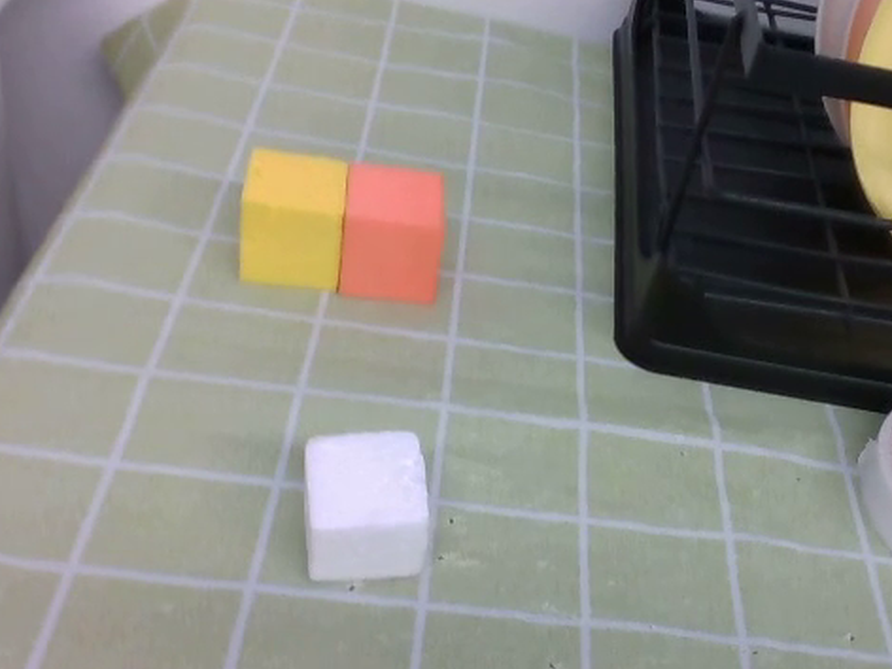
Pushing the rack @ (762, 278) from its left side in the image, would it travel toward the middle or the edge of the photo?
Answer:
the edge
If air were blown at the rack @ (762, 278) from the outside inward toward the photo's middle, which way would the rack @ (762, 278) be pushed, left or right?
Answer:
left
